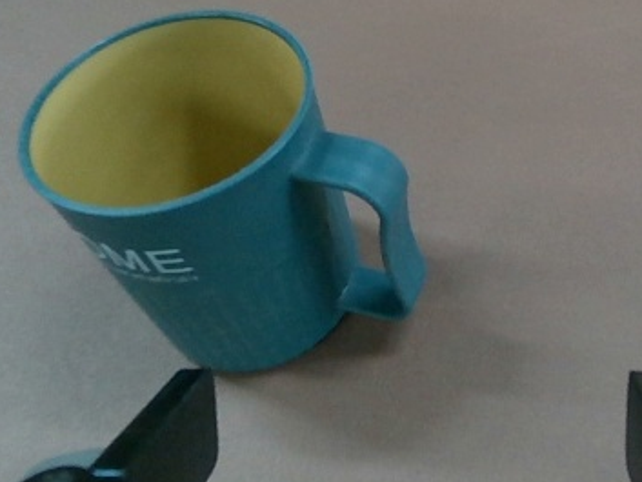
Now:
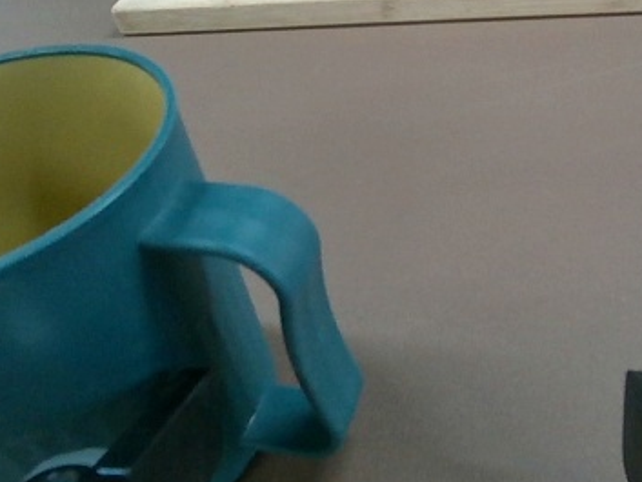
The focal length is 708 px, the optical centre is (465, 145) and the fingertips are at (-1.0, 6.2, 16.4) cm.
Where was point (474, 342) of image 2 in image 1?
[509, 247]
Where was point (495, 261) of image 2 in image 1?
[531, 184]
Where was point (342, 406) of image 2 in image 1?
[413, 288]
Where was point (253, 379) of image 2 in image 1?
[347, 262]
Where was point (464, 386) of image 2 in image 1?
[500, 279]
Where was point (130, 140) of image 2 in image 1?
[268, 88]
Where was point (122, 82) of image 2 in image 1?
[265, 45]
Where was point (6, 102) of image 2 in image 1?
[174, 50]
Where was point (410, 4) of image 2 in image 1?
out of view
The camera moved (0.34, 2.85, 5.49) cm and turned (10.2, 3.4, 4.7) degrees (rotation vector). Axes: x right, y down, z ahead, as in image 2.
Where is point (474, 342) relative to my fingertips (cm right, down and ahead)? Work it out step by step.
In image 1: (509, 247)
Lens distortion: small
Corrected for the turn = (509, 247) rotated by (-10.2, -3.4, -4.7) degrees = (482, 378)
Disparity in y = 378 - 342 = 36 px
Pixels from centre = 378 - 145 = 233 px
Depth = (focal length × move down - pixels from centre × move ahead) / disparity = (708 × 2.85 - 233 × 5.49) / 36 = (2017.8 - 1279.17) / 36 = 738.63 / 36 = 20.5 cm
Right of the camera = (x - centre x) × depth / focal length = (474 - 465) × 20.5 / 708 = 0.3 cm
Down from the camera = (y - centre y) × depth / focal length = (342 - 145) × 20.5 / 708 = 5.7 cm
Offset = (right, down, depth) - fingertips = (0.3, 5.7, 20.5) - (-1.0, 6.2, 16.4) = (1.3, -0.5, 4.1) cm
Between the fingers? no
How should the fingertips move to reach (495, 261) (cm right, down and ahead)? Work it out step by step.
In image 1: (531, 184)
Lens distortion: small
Corrected for the turn = (531, 184) rotated by (-10.2, -3.4, -4.7) degrees = (498, 309)
Disparity in y = 309 - 261 = 48 px
Pixels from centre = 309 - 145 = 164 px
Depth = (focal length × move down - pixels from centre × move ahead) / disparity = (708 × 2.85 - 164 × 5.49) / 48 = (2017.8 - 900.36) / 48 = 1117.44 / 48 = 23.3 cm
Right of the camera = (x - centre x) × depth / focal length = (495 - 465) × 23.3 / 708 = 1.0 cm
Down from the camera = (y - centre y) × depth / focal length = (261 - 145) × 23.3 / 708 = 3.8 cm
Offset = (right, down, depth) - fingertips = (1.0, 3.8, 23.3) - (-1.0, 6.2, 16.4) = (2.0, -2.4, 6.9) cm
Between the fingers? no
